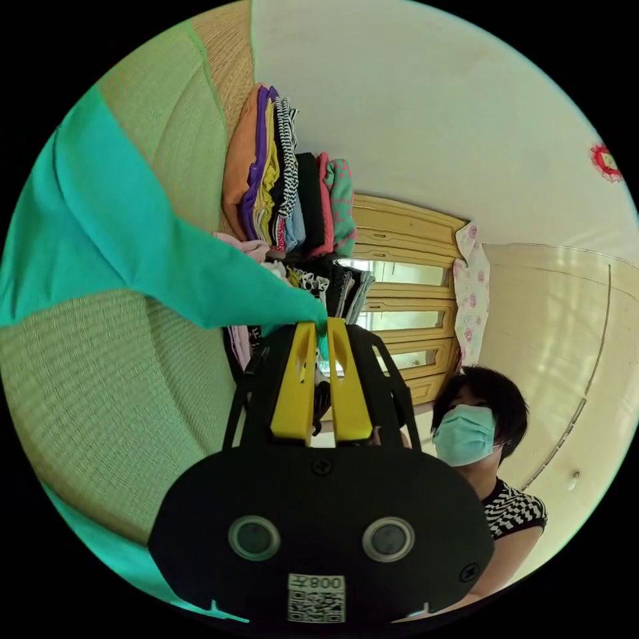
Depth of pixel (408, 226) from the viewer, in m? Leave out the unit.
1.3
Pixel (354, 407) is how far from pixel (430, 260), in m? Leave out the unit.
1.7
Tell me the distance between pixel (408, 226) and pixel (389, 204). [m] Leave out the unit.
0.2
